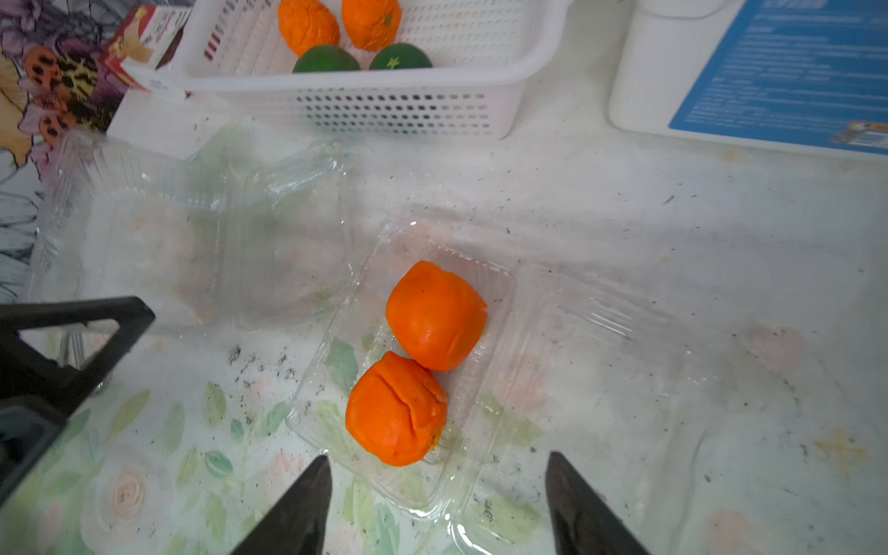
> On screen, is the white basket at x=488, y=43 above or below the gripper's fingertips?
above
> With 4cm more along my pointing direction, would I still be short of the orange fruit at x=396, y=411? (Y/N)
Y
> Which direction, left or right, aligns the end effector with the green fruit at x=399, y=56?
left
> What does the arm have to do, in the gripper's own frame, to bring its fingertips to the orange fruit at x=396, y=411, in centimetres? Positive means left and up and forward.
[2.9, -7.7, 9.2]
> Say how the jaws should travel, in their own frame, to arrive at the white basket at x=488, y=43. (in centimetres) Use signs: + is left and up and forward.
[-5.5, 16.1, 36.0]
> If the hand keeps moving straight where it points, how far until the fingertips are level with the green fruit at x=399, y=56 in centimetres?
28.8
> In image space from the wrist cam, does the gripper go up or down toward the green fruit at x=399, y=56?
up
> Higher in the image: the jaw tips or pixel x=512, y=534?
the jaw tips
